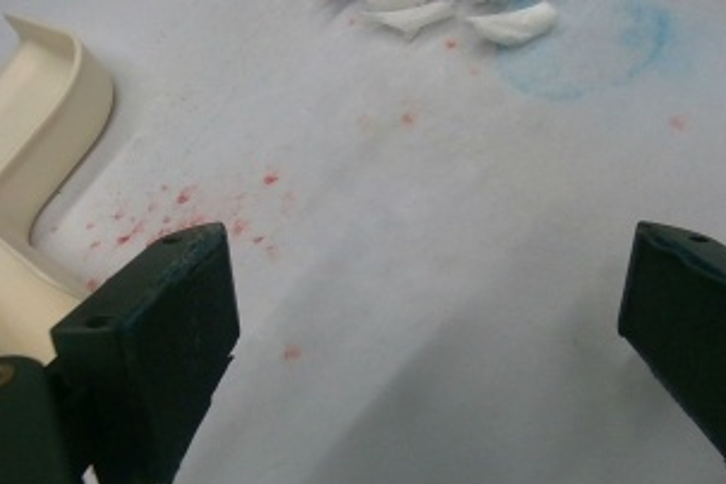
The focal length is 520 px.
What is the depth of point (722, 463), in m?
0.095
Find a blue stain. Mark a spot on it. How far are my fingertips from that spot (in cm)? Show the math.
Where the fingertips would meet: pixel (425, 265), depth ~ 10.8 cm
Blue stain: pixel (605, 41), depth ~ 14.1 cm
Forward = object depth - fingertip depth = 14.1 - 10.8 = 3.3 cm
Right of the fingertips ~ 5.0 cm
Down from the fingertips ~ -6.3 cm
Distance = sqrt(forward**2 + right**2 + down**2) = sqrt(3.3**2 + 5.0**2 + (-6.3)**2) = 8.7 cm
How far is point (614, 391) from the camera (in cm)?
10.5
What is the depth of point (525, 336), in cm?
11.6
